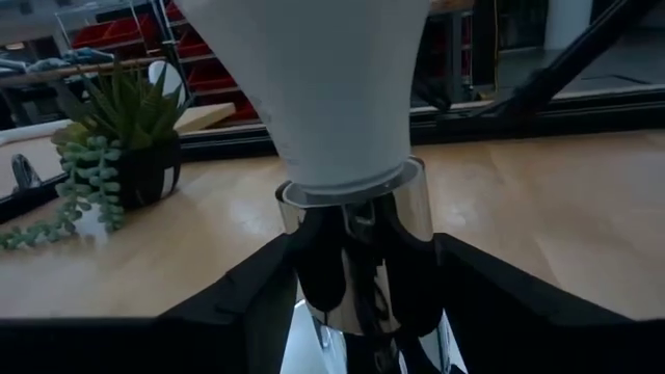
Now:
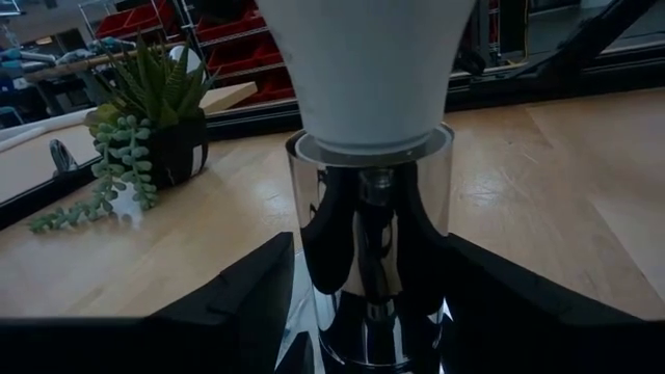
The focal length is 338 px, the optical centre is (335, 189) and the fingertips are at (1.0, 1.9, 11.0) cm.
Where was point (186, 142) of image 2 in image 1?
[157, 165]
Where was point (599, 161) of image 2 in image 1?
[545, 199]
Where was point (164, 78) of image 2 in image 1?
[139, 101]
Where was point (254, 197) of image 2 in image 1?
[227, 221]
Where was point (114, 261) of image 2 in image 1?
[73, 284]
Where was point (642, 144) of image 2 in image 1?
[583, 185]
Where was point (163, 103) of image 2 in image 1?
[136, 126]
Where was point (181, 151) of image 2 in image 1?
[151, 173]
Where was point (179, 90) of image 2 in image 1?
[153, 114]
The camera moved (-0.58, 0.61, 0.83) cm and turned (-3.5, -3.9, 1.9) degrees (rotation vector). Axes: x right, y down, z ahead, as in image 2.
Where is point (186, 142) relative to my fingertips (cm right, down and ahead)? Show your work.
Same point in image 1: (157, 165)
Lens distortion: small
With the camera's turn undone = (157, 165) rotated by (3.5, 3.9, -1.9) degrees = (184, 151)
Parallax in y = 151 − 142 = 9 px, too small to triangulate
Estimated depth ≈ 30.6 cm
Right of the camera = (x − centre x) × depth / focal length = (186 − 335) × 30.6 / 338 = -13.5 cm
Down from the camera = (y − centre y) × depth / focal length = (142 − 189) × 30.6 / 338 = -4.3 cm
From the fingertips = (right, down, depth) − fingertips = (-13.5, -4.3, 30.6) − (1.0, 1.9, 11.0) = (-14.5, -6.2, 19.6) cm
Would the fingertips close on that exact spot? no
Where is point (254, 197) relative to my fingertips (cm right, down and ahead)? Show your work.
Same point in image 1: (227, 221)
Lens distortion: small
With the camera's turn undone = (227, 221) rotated by (3.5, 3.9, -1.9) degrees = (253, 203)
Parallax in y = 203 − 197 = 6 px, too small to triangulate
Estimated depth ≈ 26.0 cm
Right of the camera = (x − centre x) × depth / focal length = (254 − 335) × 26.0 / 338 = -6.2 cm
Down from the camera = (y − centre y) × depth / focal length = (197 − 189) × 26.0 / 338 = 0.6 cm
From the fingertips = (right, down, depth) − fingertips = (-6.2, 0.6, 26.0) − (1.0, 1.9, 11.0) = (-7.2, -1.3, 15.0) cm
Would the fingertips close on that exact spot? no
